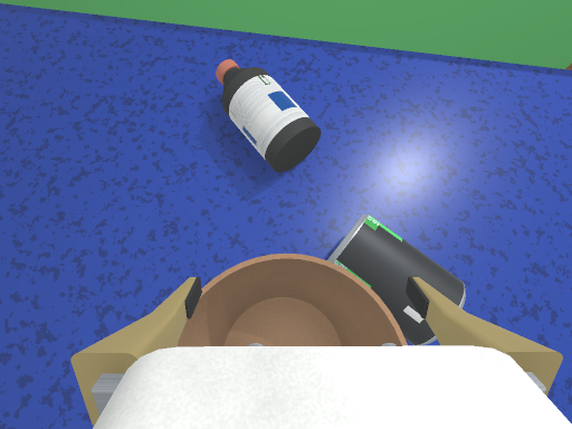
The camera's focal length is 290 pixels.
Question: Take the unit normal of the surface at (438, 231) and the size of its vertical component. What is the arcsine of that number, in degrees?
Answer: around 90 deg

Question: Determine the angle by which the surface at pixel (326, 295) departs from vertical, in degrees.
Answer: around 10 deg

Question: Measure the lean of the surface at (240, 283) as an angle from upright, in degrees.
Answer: around 7 deg

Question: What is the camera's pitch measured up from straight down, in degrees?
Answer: around 20 deg

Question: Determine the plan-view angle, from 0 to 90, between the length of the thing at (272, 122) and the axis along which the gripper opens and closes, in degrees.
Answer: around 53 deg

